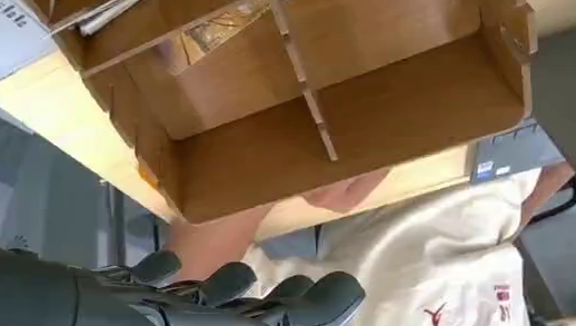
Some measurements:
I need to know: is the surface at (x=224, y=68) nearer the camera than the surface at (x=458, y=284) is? yes
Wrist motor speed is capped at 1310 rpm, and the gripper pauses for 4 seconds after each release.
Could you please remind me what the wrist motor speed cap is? 1310 rpm
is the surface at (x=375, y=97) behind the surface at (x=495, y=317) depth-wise no
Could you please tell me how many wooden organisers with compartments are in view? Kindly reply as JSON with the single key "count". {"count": 1}
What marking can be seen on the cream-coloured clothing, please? A small red logo
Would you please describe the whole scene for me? A brown wooden organiser with dividers is near a light wooden table, with a few items in some of its compartments. A person in a cream top is close by, with an arm reaching towards it. Black robotic fingers show along the lower left edge.
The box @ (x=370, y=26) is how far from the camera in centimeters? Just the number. 27.6
